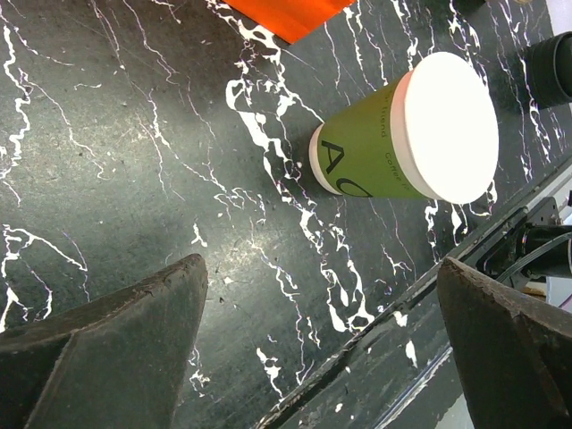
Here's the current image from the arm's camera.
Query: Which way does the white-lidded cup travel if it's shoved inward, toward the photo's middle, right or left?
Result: left
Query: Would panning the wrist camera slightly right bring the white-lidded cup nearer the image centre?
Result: yes
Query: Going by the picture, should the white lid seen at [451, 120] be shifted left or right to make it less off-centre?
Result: left
